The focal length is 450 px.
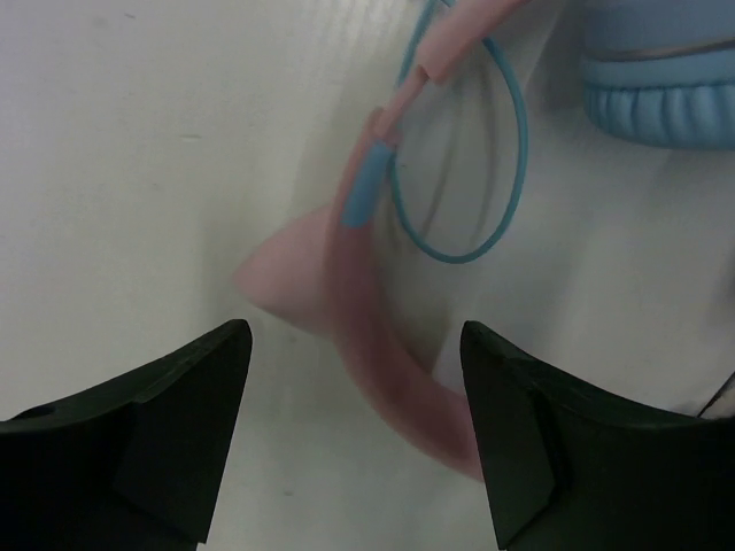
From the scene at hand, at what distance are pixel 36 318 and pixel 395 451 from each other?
0.16 metres

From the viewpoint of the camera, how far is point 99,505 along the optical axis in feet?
0.23

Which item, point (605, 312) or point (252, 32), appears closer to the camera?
point (252, 32)

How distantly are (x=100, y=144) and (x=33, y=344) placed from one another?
0.309 feet

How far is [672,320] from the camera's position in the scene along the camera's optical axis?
0.16 metres

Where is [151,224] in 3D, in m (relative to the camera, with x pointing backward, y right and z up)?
(-0.157, -0.077, 0.020)

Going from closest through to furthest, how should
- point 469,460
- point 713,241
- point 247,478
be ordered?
point 713,241 < point 469,460 < point 247,478

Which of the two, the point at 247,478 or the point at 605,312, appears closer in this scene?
the point at 605,312

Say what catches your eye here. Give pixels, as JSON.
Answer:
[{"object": "ear cup", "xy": [659, 92]}, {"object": "blurred pink headband", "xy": [385, 369]}]

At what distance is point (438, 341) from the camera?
172mm

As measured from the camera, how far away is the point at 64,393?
19.2cm

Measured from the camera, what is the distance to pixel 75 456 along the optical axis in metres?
0.06

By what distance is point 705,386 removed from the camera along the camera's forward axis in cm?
17.6

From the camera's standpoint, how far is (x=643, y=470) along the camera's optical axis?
5.2cm

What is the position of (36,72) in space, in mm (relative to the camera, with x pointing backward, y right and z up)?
(-137, -103, 64)

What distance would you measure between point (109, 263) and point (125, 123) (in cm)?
5.2

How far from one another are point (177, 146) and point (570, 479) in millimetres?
141

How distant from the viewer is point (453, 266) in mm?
159
